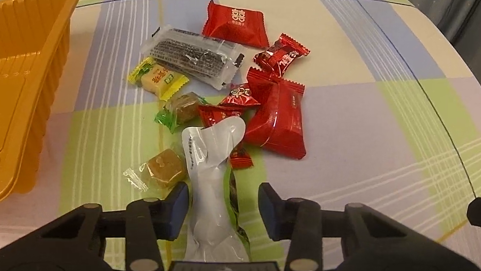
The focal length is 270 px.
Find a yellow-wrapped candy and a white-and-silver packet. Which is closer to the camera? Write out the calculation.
Yellow-wrapped candy: pixel (158, 78), depth ~ 21.8 cm
White-and-silver packet: pixel (211, 167), depth ~ 15.0 cm
Depths: 15.0 < 21.8
Answer: white-and-silver packet
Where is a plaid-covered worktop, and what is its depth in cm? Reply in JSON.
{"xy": [359, 54], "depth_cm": 27.9}
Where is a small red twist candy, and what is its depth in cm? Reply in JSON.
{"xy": [282, 54], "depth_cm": 24.2}
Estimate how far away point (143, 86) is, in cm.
22.2
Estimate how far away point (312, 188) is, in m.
0.185
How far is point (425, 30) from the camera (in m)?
0.343
